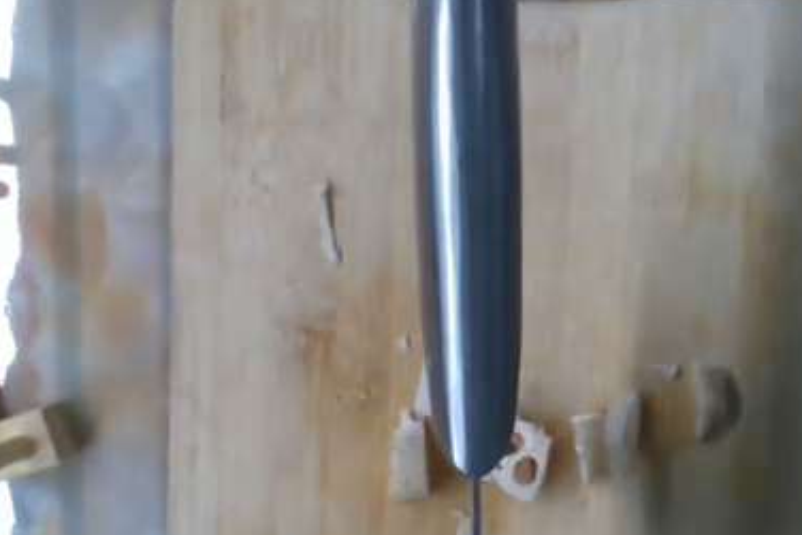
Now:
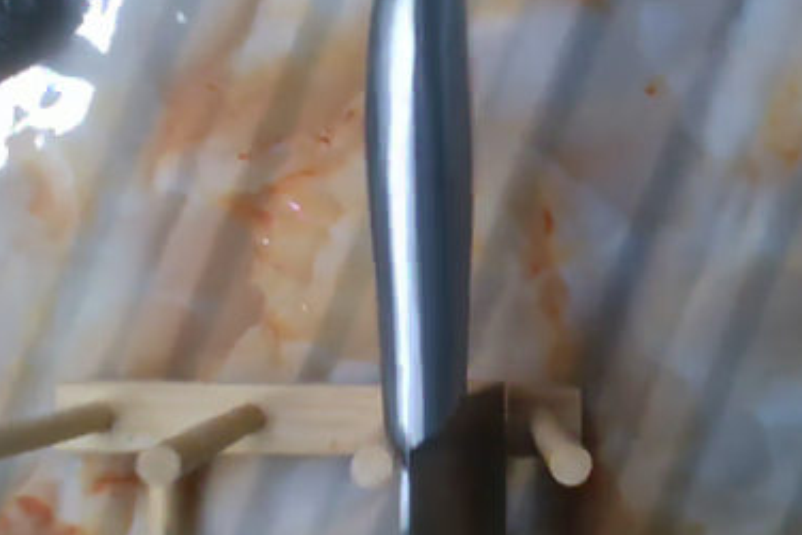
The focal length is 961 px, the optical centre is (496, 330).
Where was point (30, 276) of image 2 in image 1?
out of view
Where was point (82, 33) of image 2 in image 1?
out of view
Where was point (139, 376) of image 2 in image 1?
out of view
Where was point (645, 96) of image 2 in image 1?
out of view
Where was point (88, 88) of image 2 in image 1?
out of view
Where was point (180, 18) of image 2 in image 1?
out of view
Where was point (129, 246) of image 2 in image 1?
out of view
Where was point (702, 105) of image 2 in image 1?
out of view
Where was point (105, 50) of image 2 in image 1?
out of view
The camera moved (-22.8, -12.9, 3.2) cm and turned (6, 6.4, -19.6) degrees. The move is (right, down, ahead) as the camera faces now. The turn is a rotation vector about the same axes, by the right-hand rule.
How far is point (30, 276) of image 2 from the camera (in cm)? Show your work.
Match in image 1: out of view, so can't triangulate
Depth by eye ≈ 29.7 cm
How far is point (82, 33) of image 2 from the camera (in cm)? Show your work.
Match in image 1: out of view, so can't triangulate
Depth by eye ≈ 29.6 cm
